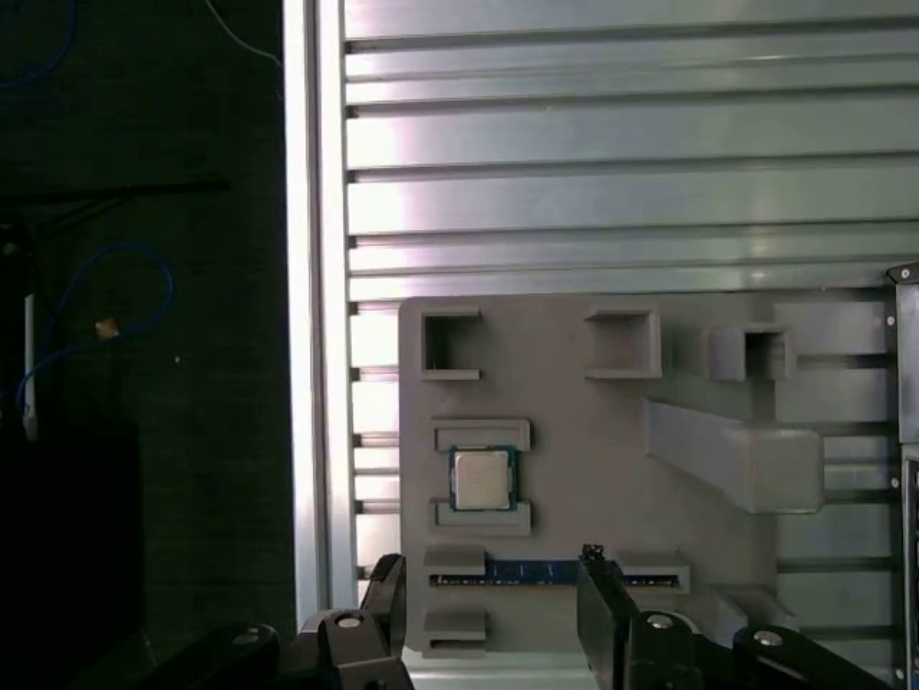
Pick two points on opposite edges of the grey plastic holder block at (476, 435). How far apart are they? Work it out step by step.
Physical size ≈ 5.5 cm
Endpoints: (432, 435), (530, 435)
Size in the image = 530 − 432 = 98 px
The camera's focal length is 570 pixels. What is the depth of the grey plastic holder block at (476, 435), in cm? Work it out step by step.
Depth = focal length × physical size ÷ size in the image = 570 × 5.5 ÷ 98 = 32.0 cm
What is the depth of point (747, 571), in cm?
32.6
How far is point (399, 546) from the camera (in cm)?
34.1
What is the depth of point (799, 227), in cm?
33.3
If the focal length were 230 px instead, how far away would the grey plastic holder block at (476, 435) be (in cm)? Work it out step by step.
Depth = focal length × physical size ÷ size in the image = 230 × 5.5 ÷ 98 = 12.9 cm
